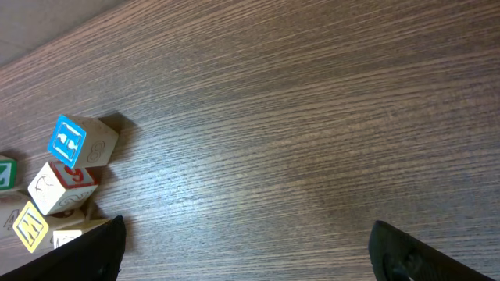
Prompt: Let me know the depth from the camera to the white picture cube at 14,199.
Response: Around 224 mm

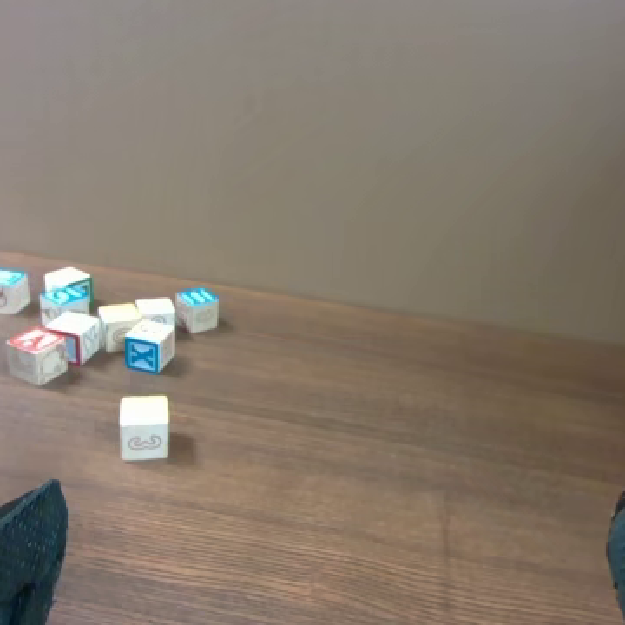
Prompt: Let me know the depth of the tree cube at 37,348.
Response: Around 419 mm

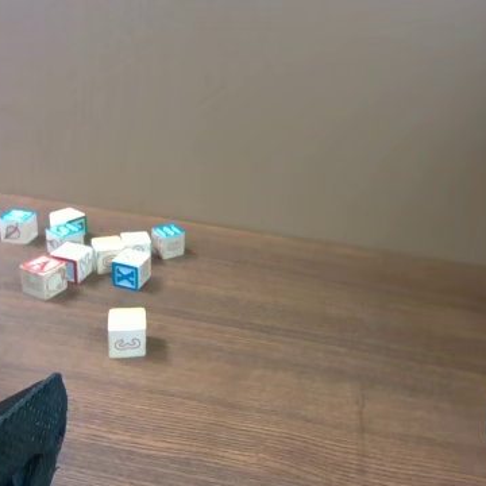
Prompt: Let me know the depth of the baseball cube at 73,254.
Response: Around 451 mm

